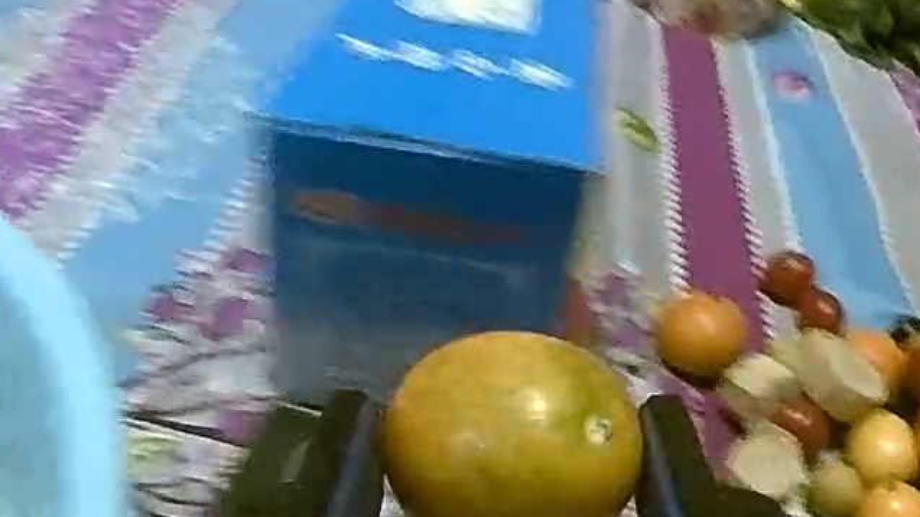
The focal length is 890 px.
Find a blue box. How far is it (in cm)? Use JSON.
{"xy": [435, 127], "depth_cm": 21.0}
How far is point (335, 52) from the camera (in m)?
0.232
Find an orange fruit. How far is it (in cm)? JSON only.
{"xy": [507, 441], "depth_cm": 10.3}
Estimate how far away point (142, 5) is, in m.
0.616
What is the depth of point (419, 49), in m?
0.240
